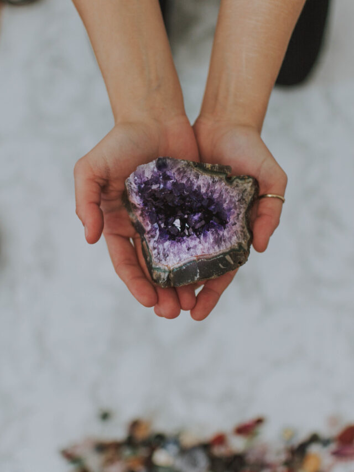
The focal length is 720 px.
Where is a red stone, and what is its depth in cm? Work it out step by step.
Location: (248, 427)
Opposite edges: (234, 433), (264, 419)
Size in the image = √((264 − 234)² + (433 − 419)²) = 33 px
Physical size ≈ 3.4 cm
Distance = focal length × physical size ÷ size in the image = 720 × 3.4 ÷ 33 = 74.2 cm
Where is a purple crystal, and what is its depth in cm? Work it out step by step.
Location: (191, 219)
Opposite edges: (139, 166), (237, 266)
Size in the image = √((237 − 139)² + (266 − 166)²) = 140 px
Physical size ≈ 12.4 cm
Distance = focal length × physical size ÷ size in the image = 720 × 12.4 ÷ 140 = 63.8 cm
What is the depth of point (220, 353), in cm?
79.2
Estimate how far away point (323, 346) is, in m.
0.793
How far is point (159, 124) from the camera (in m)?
0.681
